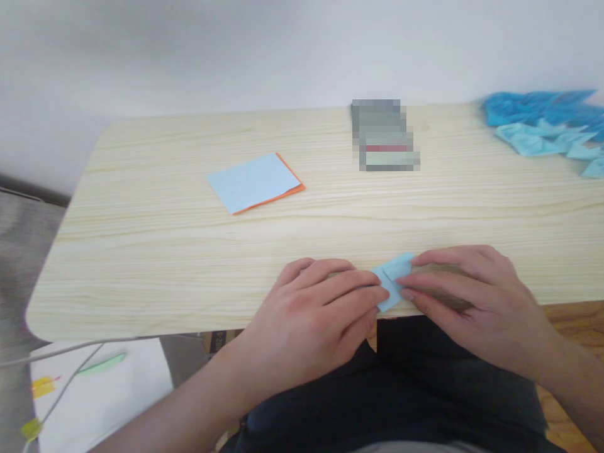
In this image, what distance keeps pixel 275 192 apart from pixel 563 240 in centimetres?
37.1

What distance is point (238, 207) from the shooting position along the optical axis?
10.22 inches

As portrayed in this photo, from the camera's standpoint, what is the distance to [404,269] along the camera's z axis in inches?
8.06

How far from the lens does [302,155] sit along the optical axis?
288 millimetres

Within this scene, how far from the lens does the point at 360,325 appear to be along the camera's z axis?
0.166 meters

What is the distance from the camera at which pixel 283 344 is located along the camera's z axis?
145 mm

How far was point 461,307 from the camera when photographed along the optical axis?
159mm

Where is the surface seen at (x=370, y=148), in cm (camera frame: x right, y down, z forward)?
(9.9, -14.7, 27.2)

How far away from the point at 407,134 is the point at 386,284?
26.7cm

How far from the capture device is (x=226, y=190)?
10.64 inches

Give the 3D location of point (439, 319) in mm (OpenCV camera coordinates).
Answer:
(124, 111, 161)

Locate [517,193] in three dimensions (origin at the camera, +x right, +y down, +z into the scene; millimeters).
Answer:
(284, -58, 221)

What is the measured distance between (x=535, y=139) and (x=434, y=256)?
284mm

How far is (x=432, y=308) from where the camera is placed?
16.6 cm

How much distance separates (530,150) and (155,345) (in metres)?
0.845

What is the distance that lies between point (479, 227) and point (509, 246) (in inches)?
1.81

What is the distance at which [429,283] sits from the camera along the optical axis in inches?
6.50

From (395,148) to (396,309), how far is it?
27.2 cm
